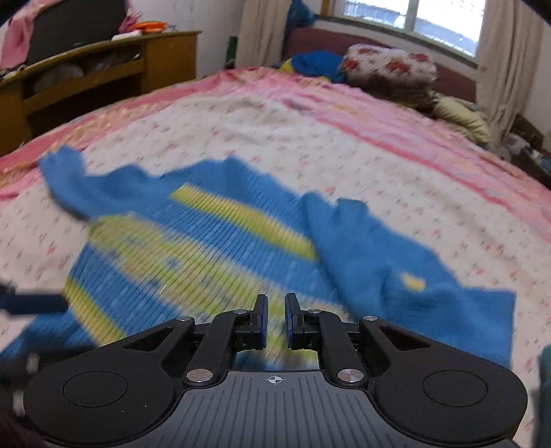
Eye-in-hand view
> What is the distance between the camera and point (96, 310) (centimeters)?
It's roughly 16.9 cm from the lens.
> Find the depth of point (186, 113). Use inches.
It's roughly 19.8 in from the lens.
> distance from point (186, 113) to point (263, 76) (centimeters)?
It's about 58.9 cm.
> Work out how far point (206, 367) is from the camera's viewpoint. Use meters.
About 0.061 m from the camera.
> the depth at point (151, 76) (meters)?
About 1.024 m from the camera.
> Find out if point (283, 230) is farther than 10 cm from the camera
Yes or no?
Yes
